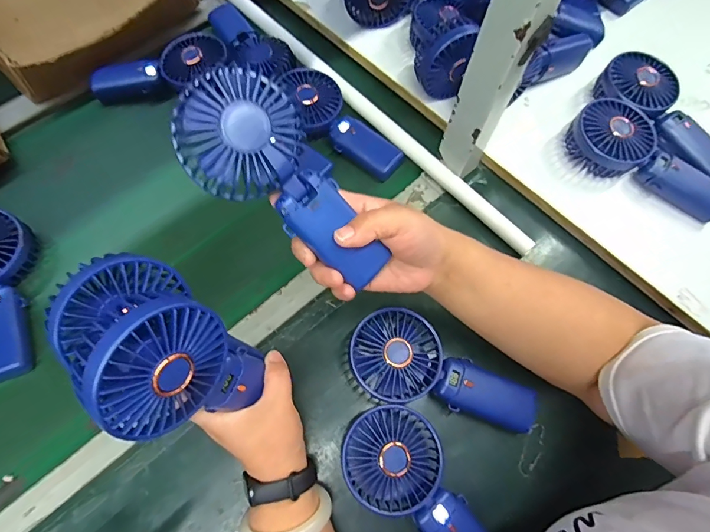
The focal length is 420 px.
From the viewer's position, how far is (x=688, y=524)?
0.764 feet

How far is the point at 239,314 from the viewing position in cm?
55.2

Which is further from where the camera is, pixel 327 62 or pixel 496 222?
pixel 327 62

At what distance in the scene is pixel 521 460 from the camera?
41.0 cm

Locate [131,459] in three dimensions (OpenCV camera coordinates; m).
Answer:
(-0.213, 0.185, 0.395)

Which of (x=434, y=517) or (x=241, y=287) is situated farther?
(x=241, y=287)

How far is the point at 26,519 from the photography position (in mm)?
374

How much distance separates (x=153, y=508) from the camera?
0.378 metres

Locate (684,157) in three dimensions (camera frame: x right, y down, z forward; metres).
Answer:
(0.382, -0.126, 0.500)

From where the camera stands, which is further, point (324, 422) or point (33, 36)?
point (33, 36)

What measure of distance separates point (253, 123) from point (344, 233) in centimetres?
9.4

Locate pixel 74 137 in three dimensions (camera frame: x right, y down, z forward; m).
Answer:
(-0.368, -0.169, 0.541)

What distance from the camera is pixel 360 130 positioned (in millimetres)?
523

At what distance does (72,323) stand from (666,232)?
577 mm

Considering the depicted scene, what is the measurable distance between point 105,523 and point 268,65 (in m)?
0.526

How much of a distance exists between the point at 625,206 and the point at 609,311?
18.5cm

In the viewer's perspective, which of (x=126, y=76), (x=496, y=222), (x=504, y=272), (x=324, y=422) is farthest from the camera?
(x=126, y=76)

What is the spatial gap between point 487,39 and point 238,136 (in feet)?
0.747

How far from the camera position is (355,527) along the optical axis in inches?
15.08

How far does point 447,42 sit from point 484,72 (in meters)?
0.128

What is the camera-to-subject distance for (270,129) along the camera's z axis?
10.77 inches

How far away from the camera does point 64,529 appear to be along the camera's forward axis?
359 millimetres

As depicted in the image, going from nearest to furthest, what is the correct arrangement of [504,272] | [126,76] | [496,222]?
[504,272] < [496,222] < [126,76]
